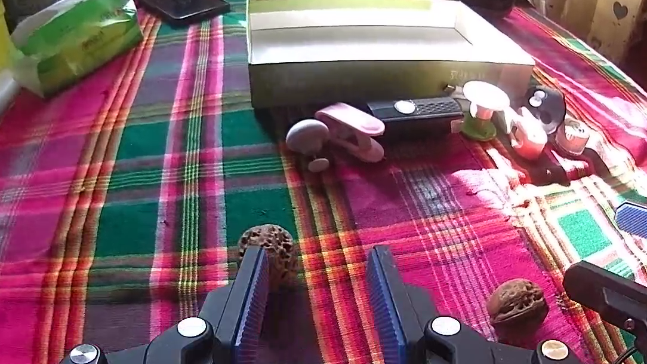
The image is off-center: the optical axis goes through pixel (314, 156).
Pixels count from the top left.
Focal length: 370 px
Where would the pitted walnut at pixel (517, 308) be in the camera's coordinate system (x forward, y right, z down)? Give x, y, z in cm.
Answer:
(13.3, 8.7, 6.3)
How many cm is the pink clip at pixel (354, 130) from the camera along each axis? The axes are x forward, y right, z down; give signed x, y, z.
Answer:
(22.3, 2.3, -2.0)
